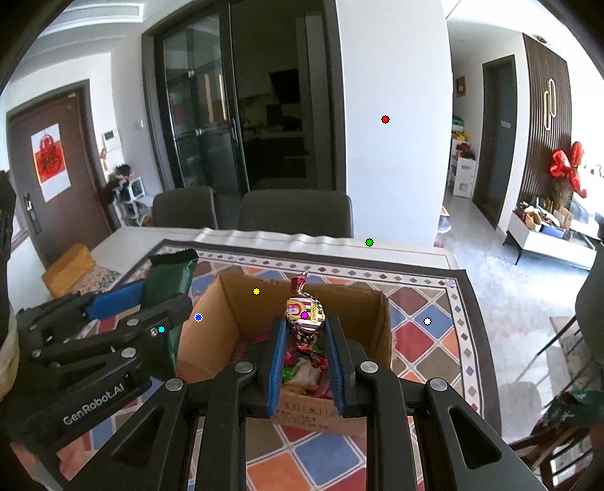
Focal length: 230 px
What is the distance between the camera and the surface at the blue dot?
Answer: About 26.8 centimeters.
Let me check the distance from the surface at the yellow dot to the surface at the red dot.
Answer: About 115.5 centimeters, straight-line.
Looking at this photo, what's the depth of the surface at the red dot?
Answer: That's 101.2 centimeters.
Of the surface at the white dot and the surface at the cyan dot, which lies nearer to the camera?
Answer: The surface at the cyan dot is closest.
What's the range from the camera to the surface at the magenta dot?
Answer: It's about 11.8 centimeters away.
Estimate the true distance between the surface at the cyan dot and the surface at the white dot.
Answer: 43.1 centimeters
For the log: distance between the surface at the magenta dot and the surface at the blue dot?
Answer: About 20.6 centimeters apart.
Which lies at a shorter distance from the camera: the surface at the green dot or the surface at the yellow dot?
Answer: The surface at the yellow dot is nearer.
